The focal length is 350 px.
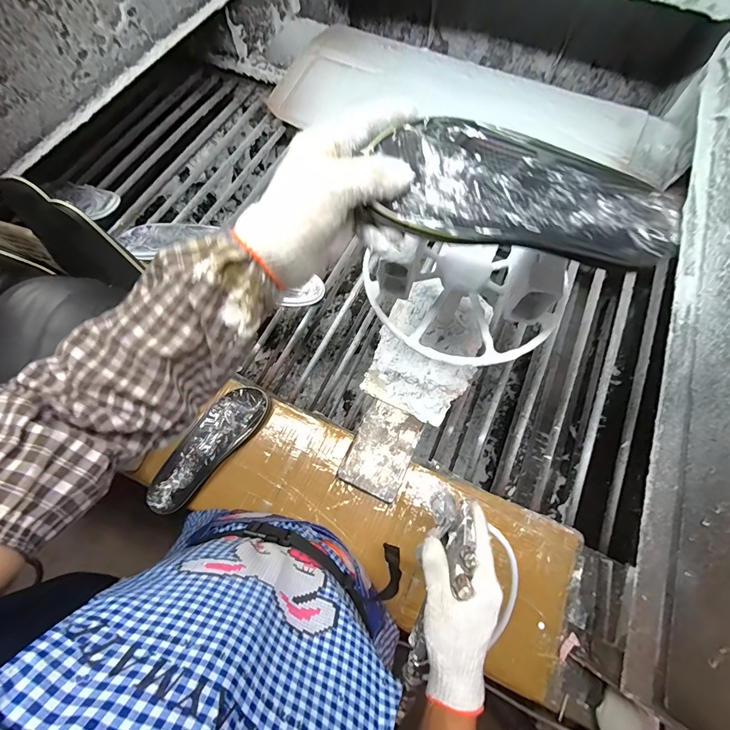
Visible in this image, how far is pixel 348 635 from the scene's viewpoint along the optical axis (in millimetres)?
308

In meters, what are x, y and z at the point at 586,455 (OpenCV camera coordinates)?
(0.434, 0.178, 0.682)

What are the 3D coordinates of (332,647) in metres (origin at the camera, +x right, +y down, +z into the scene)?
(-0.028, 0.237, 0.291)

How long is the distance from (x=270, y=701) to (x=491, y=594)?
8.42 inches

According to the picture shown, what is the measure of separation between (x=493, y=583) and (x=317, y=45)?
141.9cm

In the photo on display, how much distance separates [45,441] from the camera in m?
0.233

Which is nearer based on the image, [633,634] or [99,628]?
[99,628]

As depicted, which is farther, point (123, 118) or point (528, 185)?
point (123, 118)

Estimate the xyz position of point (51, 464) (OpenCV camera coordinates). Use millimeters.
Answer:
(-211, 67, 233)

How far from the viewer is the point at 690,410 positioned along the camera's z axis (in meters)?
0.517

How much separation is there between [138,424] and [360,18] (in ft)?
6.250

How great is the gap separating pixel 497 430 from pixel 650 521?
0.786m

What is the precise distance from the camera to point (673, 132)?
3.040 ft

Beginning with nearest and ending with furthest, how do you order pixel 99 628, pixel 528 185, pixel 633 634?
pixel 99 628
pixel 528 185
pixel 633 634

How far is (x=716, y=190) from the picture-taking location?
2.178 ft

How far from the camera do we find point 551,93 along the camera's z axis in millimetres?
1021

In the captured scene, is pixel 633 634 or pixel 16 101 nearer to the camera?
pixel 633 634

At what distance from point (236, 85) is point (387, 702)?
149.9 cm

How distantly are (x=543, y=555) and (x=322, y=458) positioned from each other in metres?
0.407

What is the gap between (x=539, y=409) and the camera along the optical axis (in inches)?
41.69

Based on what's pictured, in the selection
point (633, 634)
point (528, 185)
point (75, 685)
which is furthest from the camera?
point (633, 634)

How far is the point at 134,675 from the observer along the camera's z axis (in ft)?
0.642

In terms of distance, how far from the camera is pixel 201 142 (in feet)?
3.404
